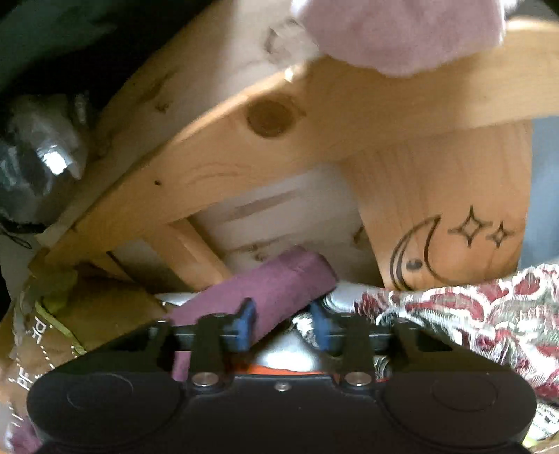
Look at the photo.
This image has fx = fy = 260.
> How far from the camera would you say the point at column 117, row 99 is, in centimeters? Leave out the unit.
14.6
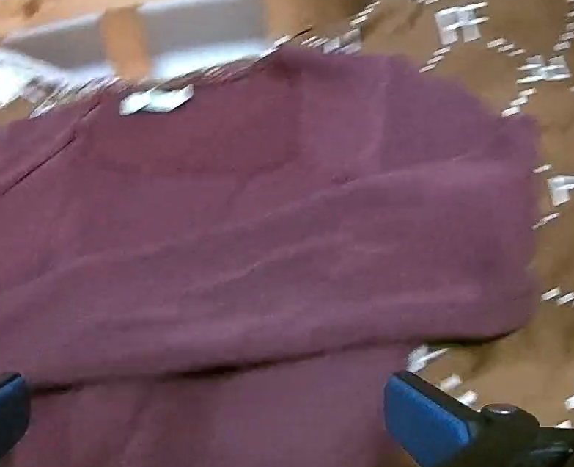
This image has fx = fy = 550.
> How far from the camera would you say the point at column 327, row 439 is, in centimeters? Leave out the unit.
19.9
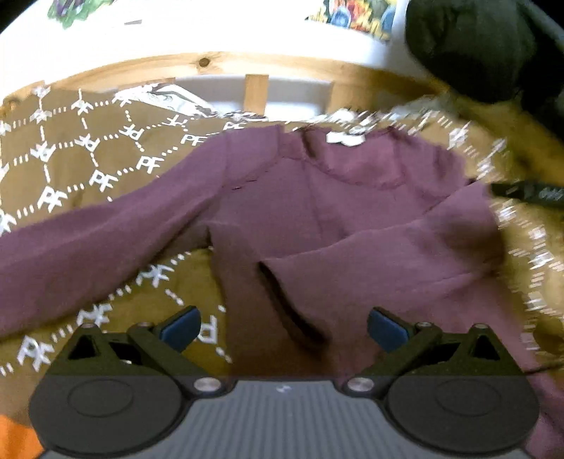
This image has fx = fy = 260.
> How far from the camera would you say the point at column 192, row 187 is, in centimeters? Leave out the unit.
27.6
